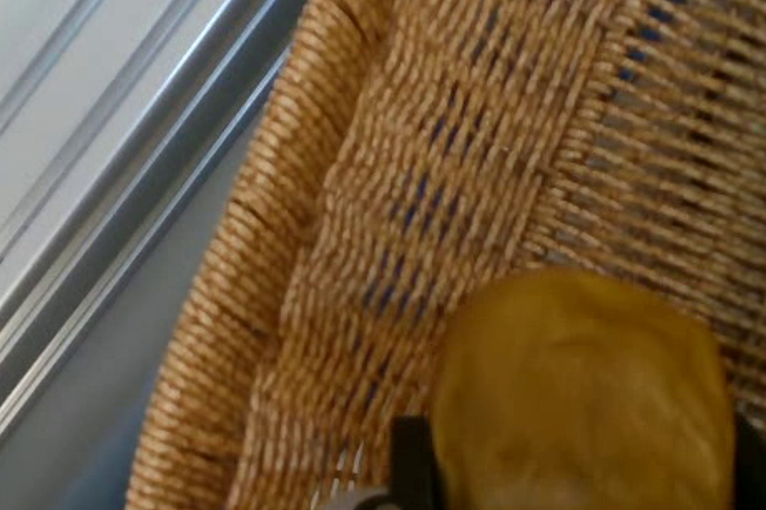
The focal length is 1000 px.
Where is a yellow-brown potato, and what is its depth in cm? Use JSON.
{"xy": [580, 432], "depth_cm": 15.3}
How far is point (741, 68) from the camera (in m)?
0.240
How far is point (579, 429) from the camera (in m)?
0.154
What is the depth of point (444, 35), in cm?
22.9
